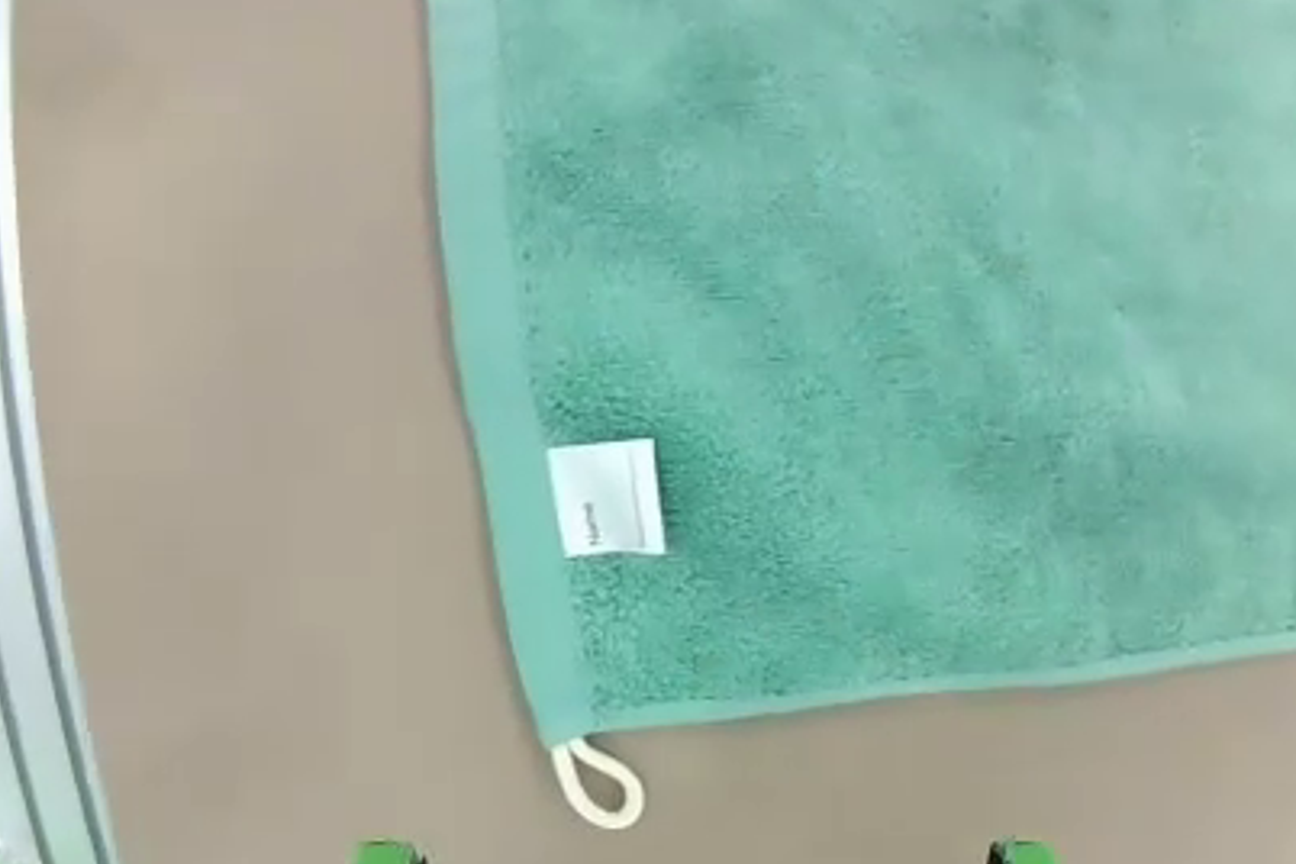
Does the white label stretch wider than 6 cm?
=> no
What depth would a depth sensor at the camera report for the green towel in cm? Just the number.
=> 30.4
Need depth of the white label from the camera. Use cm. Just the number.
=> 32.1
